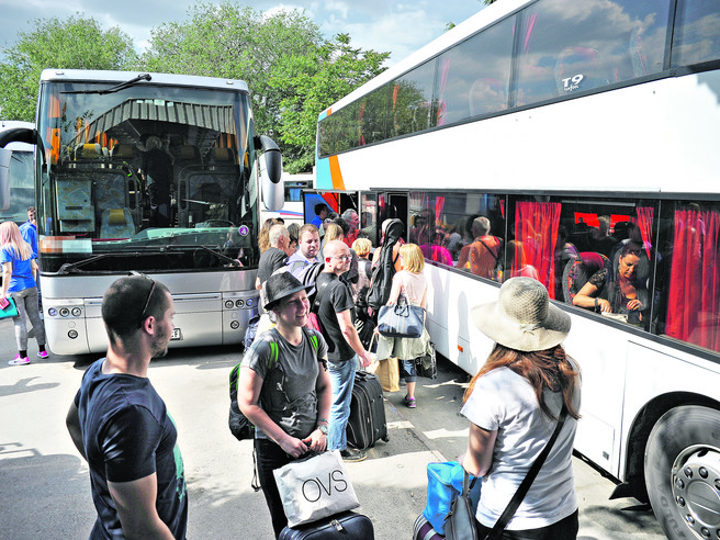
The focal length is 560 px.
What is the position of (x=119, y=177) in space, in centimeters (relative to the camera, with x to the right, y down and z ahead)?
(-298, -115, 691)

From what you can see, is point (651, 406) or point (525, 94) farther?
point (525, 94)

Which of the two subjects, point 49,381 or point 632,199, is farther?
point 49,381

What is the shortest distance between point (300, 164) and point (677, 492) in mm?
33640

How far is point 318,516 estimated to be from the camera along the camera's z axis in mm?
2654

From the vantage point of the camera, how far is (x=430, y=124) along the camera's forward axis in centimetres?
781

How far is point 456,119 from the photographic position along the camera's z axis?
6.97 meters

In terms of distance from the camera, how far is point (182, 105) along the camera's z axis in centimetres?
711

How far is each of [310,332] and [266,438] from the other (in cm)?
61

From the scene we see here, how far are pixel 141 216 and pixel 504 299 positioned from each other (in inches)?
228

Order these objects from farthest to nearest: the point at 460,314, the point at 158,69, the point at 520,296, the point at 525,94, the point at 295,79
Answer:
the point at 158,69, the point at 295,79, the point at 460,314, the point at 525,94, the point at 520,296

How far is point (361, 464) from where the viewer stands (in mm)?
4699

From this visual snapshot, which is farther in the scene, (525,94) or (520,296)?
(525,94)

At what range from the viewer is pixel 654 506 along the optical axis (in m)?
3.63

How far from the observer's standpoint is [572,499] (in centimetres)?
226

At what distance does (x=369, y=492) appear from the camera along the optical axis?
168 inches

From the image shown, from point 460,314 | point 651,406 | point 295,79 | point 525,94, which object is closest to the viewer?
point 651,406

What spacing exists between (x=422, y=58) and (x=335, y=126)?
6.46 m

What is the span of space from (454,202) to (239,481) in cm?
413

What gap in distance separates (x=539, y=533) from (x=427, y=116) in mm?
6635

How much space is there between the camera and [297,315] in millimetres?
2858

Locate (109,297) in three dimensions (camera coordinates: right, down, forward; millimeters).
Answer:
(-871, 97, 1940)

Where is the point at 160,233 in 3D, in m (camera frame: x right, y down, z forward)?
(-2.52, -0.47, 7.06)
